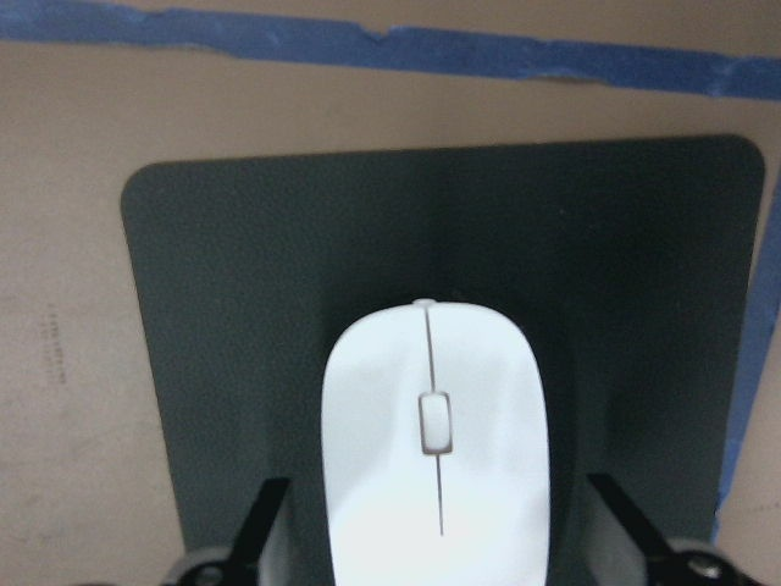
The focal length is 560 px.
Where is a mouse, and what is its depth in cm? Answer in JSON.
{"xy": [435, 424], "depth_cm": 13.9}
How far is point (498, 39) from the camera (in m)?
0.134
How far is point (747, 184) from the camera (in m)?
0.146
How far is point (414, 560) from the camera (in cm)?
14.6
